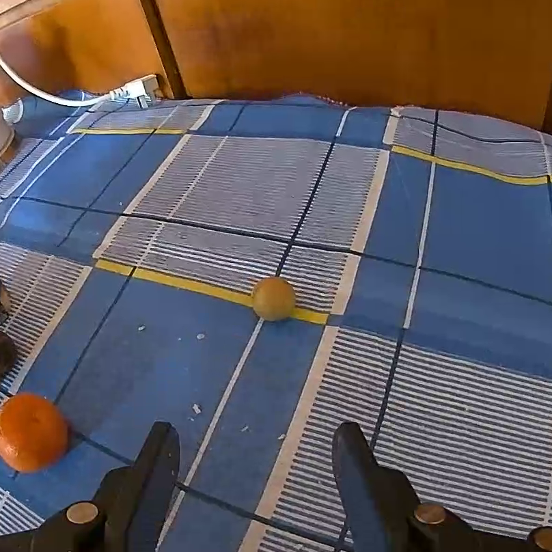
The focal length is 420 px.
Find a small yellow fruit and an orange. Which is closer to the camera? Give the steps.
Small yellow fruit: pixel (272, 297), depth ≈ 21.9 cm
Orange: pixel (26, 427), depth ≈ 18.3 cm
Comparison: 18.3 < 21.9
Closer to the camera: orange
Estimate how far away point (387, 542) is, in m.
0.07
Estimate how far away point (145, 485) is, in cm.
8.5
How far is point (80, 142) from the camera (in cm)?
38.5
